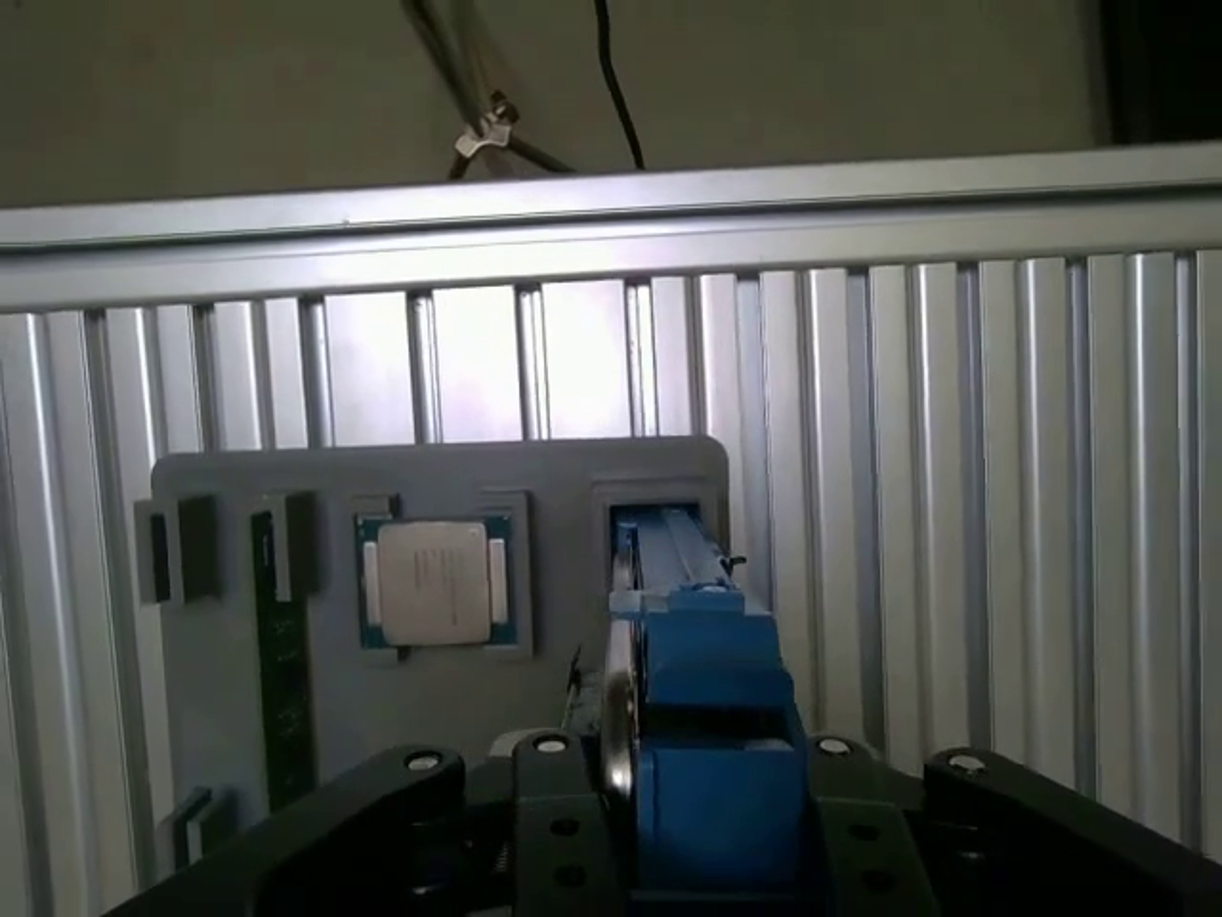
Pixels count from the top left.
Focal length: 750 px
Working rightmost-first in the camera view, which should be grasped before the other, the small white-topped chip seen at (436, 583) or the disk?
the disk
Under the rule 'ignore the disk unless it is the farther of it and the small white-topped chip seen at (436, 583) from the lens', is the disk ignored?
yes
If a grayscale depth render shows close things white and distant things black, which would be blacker, the disk or the small white-topped chip seen at (436, 583)?
the small white-topped chip
A guess about which side of the disk the small white-topped chip seen at (436, 583) is on turned out correct. Which side was guessed, right or left?
left
